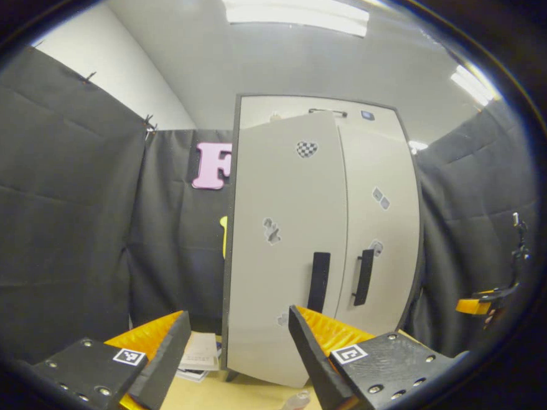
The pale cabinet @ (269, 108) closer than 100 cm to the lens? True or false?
True

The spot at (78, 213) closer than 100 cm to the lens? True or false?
True

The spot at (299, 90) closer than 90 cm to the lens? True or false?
False

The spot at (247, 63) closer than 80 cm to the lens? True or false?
False

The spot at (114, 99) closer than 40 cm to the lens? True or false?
False

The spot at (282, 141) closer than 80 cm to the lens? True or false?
True

